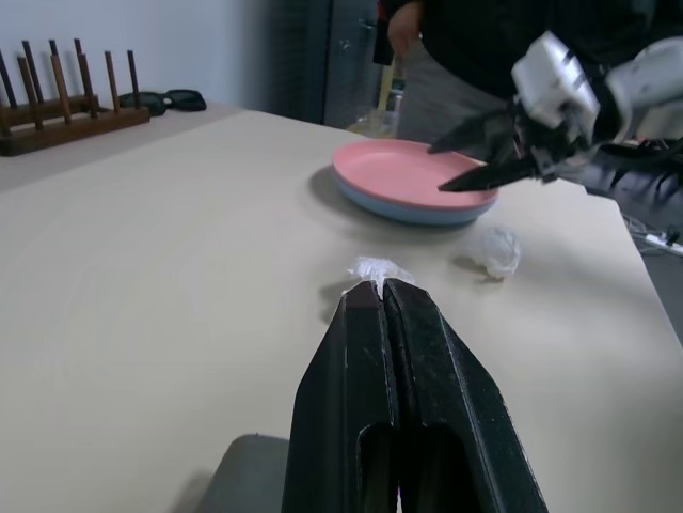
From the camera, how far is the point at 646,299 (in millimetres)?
377

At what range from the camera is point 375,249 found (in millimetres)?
392

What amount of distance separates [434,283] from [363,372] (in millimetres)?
304

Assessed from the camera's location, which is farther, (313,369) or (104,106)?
(104,106)

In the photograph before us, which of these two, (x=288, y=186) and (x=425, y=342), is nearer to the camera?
(x=425, y=342)

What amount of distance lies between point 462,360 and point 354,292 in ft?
0.09

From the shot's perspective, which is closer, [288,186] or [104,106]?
[288,186]

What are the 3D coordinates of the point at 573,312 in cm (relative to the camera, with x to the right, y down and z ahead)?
(19.3, 4.6, 34.8)

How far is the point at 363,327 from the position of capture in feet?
0.24

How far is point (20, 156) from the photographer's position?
51.3 cm

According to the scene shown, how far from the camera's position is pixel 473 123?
380mm

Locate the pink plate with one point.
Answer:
[399, 176]

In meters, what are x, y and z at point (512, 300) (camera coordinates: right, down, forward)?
(0.143, 0.036, 0.351)

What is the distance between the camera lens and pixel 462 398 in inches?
2.38

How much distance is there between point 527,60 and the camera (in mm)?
312

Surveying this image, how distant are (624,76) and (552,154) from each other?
0.254 feet

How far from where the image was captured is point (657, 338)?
1.094ft
